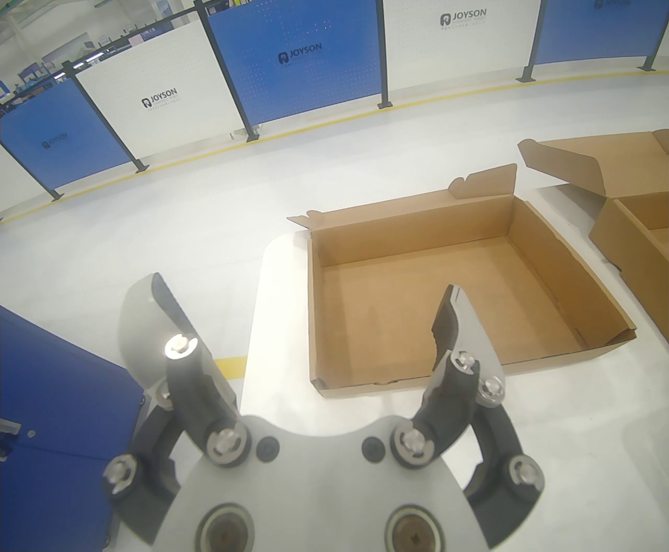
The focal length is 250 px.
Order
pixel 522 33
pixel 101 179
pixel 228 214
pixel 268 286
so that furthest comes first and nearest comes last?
pixel 101 179 → pixel 522 33 → pixel 228 214 → pixel 268 286

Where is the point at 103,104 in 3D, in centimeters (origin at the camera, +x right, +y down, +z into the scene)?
(-226.0, -175.8, 236.4)

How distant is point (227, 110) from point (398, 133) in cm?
178.9

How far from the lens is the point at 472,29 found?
2043 millimetres

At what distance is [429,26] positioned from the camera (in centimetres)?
204.4

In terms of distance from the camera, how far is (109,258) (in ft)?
6.139

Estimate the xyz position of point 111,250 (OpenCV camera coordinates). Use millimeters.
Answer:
(-1710, -211, 1941)

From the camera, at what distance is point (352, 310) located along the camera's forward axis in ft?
1.178

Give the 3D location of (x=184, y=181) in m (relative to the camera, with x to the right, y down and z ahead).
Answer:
(-1.393, -0.944, 2.446)

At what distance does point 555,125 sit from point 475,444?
102.43 inches

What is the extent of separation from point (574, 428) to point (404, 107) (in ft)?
9.788

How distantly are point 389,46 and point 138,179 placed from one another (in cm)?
295.5

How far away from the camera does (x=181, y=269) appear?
160.9 centimetres

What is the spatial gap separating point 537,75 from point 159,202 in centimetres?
403.4

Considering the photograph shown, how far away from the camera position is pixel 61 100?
7.383 ft

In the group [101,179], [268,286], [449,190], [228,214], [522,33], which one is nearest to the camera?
[268,286]

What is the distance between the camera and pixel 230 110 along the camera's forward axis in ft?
8.416

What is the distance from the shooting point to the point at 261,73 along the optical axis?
231.3 cm

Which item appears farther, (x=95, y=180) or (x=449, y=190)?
(x=95, y=180)

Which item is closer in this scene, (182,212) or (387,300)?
(387,300)

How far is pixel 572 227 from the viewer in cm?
37.5

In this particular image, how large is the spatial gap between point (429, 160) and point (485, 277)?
1764 millimetres

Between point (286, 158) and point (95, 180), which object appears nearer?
point (286, 158)
